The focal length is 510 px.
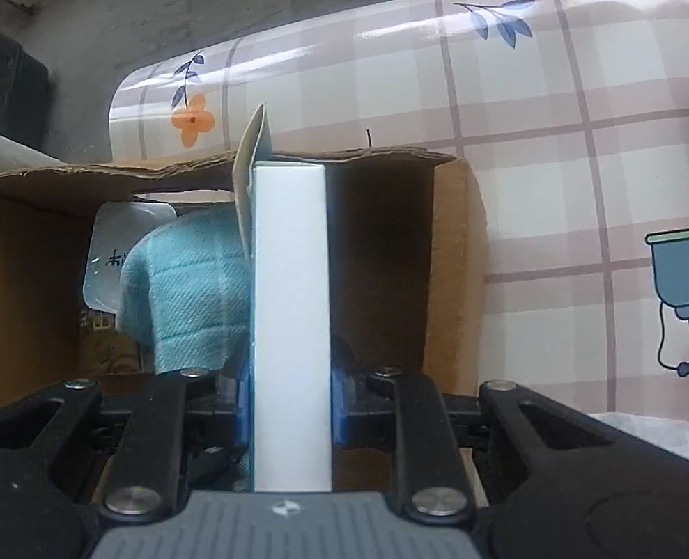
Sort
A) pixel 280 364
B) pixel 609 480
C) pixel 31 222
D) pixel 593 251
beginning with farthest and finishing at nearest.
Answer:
pixel 31 222 → pixel 593 251 → pixel 280 364 → pixel 609 480

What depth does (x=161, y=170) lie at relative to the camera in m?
0.224

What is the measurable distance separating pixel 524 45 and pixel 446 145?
0.254 feet

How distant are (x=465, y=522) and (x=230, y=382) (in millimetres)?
56

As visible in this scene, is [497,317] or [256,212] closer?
[256,212]

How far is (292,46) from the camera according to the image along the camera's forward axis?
1.062 ft

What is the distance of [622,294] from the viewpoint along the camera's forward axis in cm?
24.3

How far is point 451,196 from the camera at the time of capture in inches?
6.65

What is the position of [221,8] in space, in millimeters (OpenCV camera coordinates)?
(-224, -511, 878)

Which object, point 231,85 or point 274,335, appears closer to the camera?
point 274,335

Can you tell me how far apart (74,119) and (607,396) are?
1.081 m

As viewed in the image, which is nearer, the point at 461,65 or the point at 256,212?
the point at 256,212

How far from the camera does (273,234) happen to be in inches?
4.73

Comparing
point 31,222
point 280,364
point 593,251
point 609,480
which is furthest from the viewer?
point 31,222

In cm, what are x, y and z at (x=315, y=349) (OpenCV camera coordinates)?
(-0.6, 1.5, 11.3)

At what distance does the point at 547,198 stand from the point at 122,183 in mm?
220

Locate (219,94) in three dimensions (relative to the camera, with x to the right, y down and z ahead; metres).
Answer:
(-0.084, -0.125, 0.333)

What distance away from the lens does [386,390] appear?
0.099 meters

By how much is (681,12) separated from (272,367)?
1.007 feet

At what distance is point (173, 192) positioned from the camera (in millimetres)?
254

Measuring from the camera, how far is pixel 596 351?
0.246 m

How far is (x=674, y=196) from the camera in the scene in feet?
0.773

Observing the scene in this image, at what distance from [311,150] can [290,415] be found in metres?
0.228
